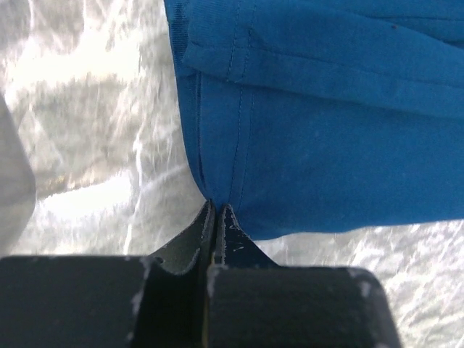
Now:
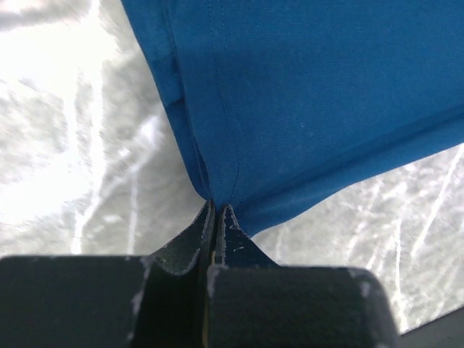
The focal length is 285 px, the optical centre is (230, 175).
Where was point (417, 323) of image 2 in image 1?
out of view
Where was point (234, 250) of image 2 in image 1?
on the gripper
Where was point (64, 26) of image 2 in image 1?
hidden
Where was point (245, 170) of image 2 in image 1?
moved
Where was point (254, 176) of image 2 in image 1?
moved
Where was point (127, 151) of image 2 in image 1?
hidden
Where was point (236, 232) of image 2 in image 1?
on the gripper
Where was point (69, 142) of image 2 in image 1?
hidden
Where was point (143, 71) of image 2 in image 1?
hidden
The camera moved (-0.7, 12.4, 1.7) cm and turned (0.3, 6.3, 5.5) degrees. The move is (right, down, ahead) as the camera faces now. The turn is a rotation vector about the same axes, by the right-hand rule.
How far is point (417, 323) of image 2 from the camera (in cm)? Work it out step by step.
Same point in image 1: out of view, so can't triangulate
Estimated depth ≈ 30.7 cm
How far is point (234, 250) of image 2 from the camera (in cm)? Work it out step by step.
Same point in image 1: it moves with the camera, so can't triangulate
Estimated depth ≈ 8.6 cm
